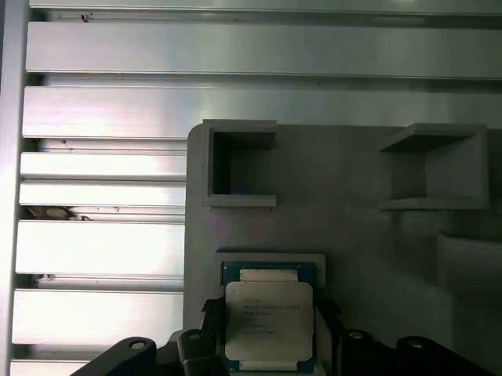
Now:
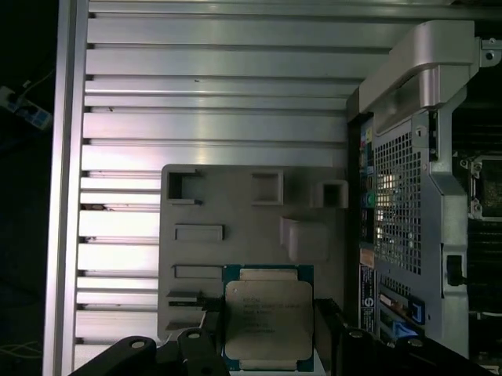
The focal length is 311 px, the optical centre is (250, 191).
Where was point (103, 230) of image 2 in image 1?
[68, 260]
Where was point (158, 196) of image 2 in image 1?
[180, 190]
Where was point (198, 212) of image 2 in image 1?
[264, 224]
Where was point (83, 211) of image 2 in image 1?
[27, 221]
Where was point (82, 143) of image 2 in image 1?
[25, 86]
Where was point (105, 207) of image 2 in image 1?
[72, 214]
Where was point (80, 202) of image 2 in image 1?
[20, 202]
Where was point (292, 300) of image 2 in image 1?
moved
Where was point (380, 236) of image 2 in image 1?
out of view
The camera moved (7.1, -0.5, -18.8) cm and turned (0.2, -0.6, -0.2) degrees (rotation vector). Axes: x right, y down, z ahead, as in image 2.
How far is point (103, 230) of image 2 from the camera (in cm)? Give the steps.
In image 1: (68, 260)
Lens distortion: small
With the camera's turn undone = (68, 260) rotated by (-0.2, 0.6, 0.2) degrees = (72, 260)
Disparity in x = 72 - 103 = -31 px
Pixels from centre = 72 - 250 = -178 px
Depth = (focal length · move right - pixels from centre · move ahead) / disparity = (311 · 7.1 - (-178) · (-18.8)) / (-31) = (2208.1 - 3346.4) / (-31) = -1138.3 / (-31) = 36.7 cm
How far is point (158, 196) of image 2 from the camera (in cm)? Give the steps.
In image 1: (180, 190)
Lens distortion: small
With the camera's turn undone = (180, 190) rotated by (-0.2, 0.6, 0.2) degrees = (183, 191)
Disparity in x = 183 - 158 = 25 px
Pixels from centre = 183 - 250 = -67 px
Depth = (focal length · move right - pixels from centre · move ahead) / disparity = (311 · 7.1 - (-67) · (-18.8)) / 25 = (2208.1 - 1259.6) / 25 = 948.5 / 25 = 37.9 cm
